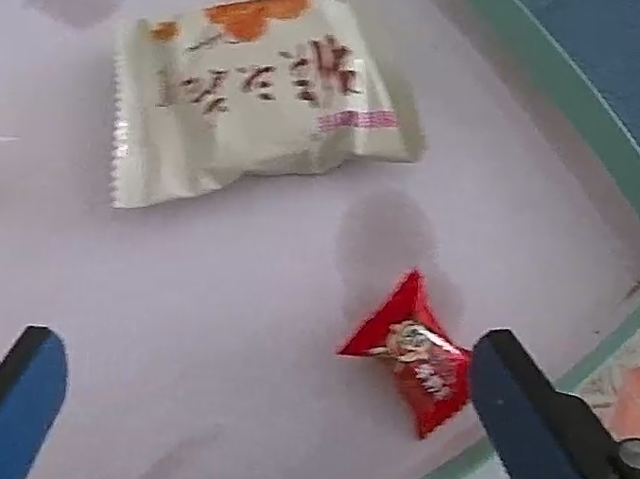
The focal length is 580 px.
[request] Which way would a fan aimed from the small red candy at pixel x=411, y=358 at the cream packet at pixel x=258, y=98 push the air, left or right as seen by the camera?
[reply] left
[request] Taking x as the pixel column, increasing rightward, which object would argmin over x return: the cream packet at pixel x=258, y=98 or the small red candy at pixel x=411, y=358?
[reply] the cream packet
